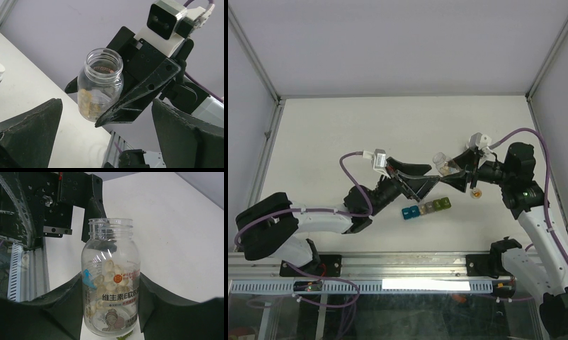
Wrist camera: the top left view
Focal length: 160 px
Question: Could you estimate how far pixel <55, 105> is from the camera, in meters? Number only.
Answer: 0.13

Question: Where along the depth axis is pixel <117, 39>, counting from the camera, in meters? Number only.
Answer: 0.23

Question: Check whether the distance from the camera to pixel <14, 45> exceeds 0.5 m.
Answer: yep

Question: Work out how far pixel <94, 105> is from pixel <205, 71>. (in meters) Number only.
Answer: 0.57

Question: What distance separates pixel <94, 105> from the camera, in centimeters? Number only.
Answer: 17

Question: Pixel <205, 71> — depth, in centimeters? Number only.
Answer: 60

